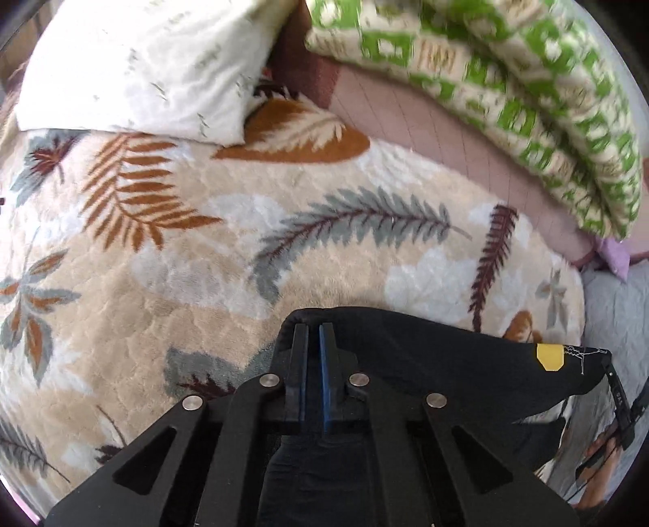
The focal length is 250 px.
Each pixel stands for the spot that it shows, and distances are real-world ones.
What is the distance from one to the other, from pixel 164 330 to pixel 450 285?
272mm

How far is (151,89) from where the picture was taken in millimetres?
147

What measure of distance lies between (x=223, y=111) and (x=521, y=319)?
0.440 metres

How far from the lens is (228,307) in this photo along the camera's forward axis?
0.603 ft

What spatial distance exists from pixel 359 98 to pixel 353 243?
0.595 ft

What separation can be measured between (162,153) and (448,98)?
0.940ft

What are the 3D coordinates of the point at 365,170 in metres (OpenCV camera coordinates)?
(0.059, -0.105, 0.258)

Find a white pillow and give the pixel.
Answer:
(142, 65)

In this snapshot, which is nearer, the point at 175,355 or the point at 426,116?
the point at 175,355

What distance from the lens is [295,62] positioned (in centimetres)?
22.0

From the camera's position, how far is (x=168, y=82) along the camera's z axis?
0.486 ft

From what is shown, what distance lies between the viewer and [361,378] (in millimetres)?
78

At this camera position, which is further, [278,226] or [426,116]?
[426,116]

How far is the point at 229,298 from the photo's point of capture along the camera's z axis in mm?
186

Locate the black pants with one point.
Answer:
(426,365)

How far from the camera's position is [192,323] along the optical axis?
0.173 meters

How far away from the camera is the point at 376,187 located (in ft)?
0.831

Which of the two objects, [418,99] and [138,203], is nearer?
[138,203]

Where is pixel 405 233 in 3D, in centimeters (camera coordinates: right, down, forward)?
(9.6, -3.3, 24.3)
